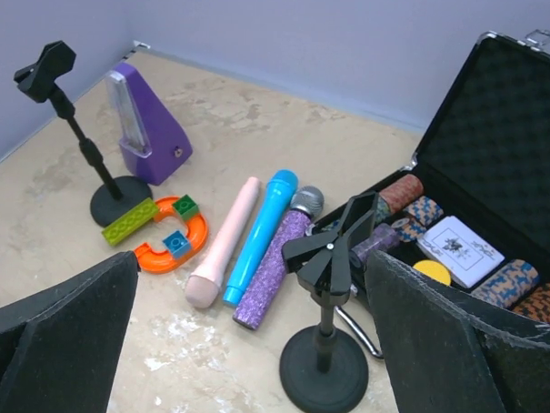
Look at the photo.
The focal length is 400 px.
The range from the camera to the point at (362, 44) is 70 cm.
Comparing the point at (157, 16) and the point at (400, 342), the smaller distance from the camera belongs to the point at (400, 342).
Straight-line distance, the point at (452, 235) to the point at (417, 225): 5 cm.
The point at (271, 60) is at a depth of 83 cm.
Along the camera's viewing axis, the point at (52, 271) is 61 cm out.
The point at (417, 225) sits 57 cm from the camera.
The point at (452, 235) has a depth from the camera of 57 cm.
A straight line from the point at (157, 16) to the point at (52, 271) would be 64 cm long.
